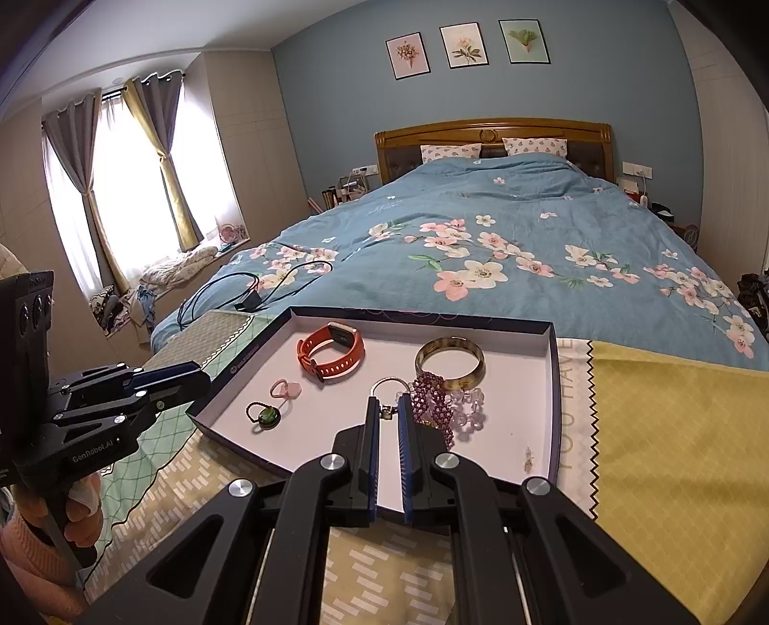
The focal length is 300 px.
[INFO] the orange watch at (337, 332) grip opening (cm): 6
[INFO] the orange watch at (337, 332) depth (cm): 30
